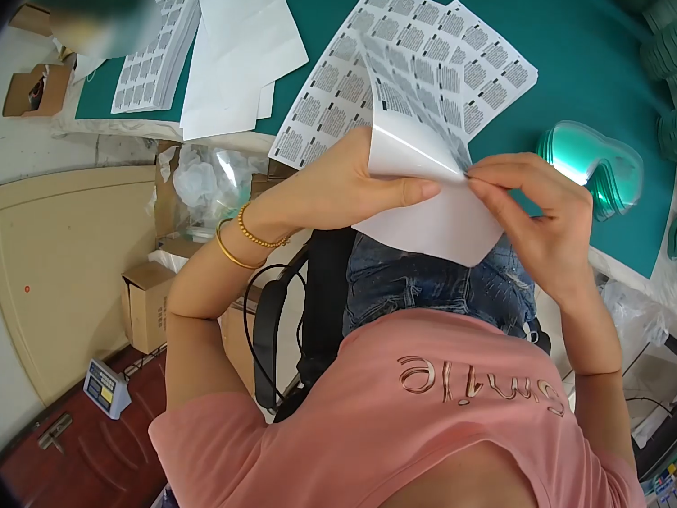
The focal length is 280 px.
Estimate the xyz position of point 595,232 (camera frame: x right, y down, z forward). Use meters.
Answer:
(0.332, -0.029, 0.245)

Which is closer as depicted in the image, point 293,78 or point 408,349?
point 408,349

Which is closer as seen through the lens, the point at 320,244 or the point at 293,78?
the point at 293,78

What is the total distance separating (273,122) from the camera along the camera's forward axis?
29.8cm

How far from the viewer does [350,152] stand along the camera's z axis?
0.553 feet

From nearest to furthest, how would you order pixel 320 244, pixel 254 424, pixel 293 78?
pixel 254 424, pixel 293 78, pixel 320 244

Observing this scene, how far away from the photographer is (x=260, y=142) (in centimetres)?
31.8

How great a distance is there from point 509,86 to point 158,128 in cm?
48.1

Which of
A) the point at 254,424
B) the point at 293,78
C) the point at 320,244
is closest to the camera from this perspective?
the point at 254,424

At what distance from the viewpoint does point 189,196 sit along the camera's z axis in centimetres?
76.3

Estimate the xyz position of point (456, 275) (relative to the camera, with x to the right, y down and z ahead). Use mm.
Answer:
(156, 29, 346)

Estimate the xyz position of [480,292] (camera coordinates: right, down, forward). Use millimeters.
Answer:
(196, 54, 350)

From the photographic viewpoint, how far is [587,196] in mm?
119

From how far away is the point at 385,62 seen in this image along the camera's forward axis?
0.196 meters

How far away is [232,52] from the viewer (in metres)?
0.279

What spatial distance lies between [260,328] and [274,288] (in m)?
0.077

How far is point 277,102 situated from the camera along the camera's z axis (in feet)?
0.965

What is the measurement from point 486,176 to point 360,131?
3.48 inches

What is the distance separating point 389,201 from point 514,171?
0.284 ft

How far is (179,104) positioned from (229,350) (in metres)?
1.044

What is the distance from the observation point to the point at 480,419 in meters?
0.138

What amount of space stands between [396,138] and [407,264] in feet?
0.961
